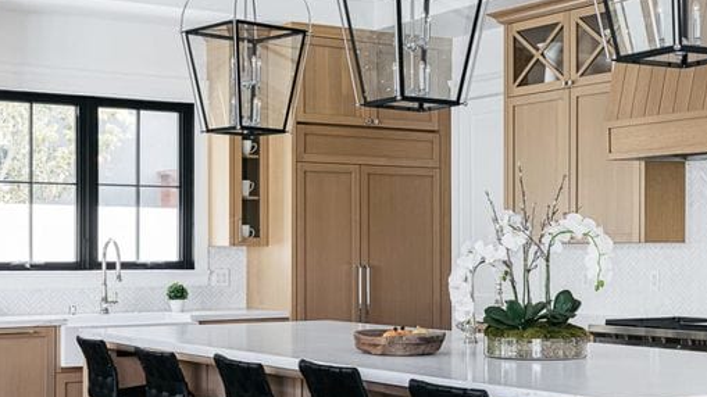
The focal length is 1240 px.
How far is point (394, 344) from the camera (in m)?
4.43
